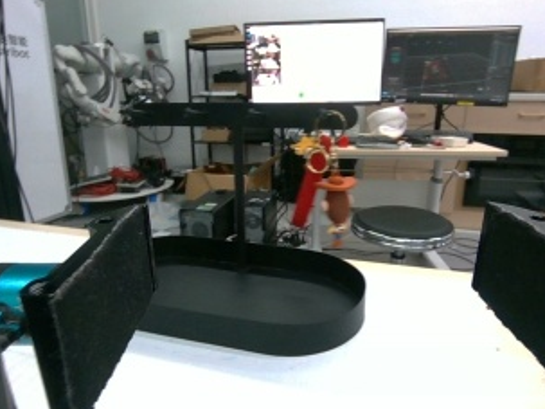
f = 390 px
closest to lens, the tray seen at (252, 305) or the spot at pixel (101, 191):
the tray seen at (252, 305)
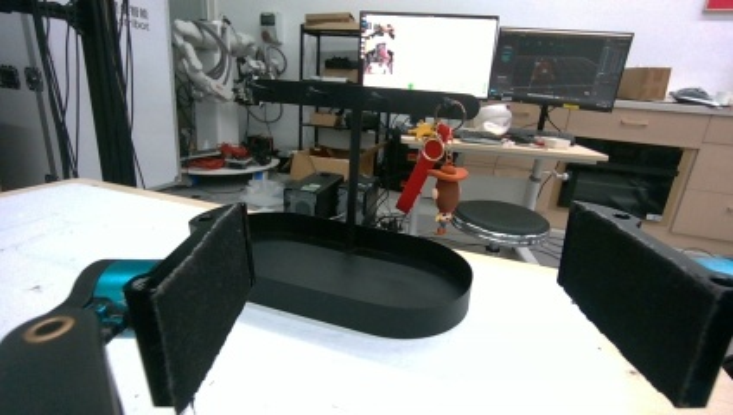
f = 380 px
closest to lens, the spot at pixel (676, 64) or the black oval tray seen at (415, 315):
the black oval tray seen at (415, 315)
